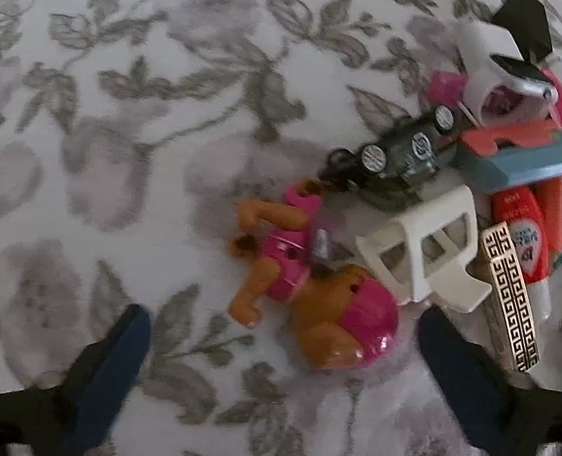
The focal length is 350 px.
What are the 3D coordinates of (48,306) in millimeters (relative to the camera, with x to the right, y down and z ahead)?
(-112, 39, 137)

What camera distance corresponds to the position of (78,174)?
0.151 metres

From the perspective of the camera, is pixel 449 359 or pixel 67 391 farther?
pixel 449 359

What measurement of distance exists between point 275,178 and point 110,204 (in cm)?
8.0

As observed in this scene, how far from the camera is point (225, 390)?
138mm

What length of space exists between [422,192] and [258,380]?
11.9cm

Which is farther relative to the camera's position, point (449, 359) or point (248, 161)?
point (248, 161)

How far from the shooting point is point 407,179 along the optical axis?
0.461 feet

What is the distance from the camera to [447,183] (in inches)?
6.54

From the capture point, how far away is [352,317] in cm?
11.5

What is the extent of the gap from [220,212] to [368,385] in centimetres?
10.4

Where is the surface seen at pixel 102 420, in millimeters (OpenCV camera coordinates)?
(-45, 49, 69)

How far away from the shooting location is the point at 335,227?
0.514 ft

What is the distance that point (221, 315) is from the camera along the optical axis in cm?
14.5

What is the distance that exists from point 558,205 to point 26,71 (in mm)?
335

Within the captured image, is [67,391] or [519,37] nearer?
[67,391]

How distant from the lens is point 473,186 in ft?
0.549

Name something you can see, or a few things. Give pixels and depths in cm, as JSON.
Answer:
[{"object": "pink toy dog", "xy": [311, 296], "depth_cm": 12.3}, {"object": "flowered cloth", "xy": [104, 64], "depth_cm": 16.5}]
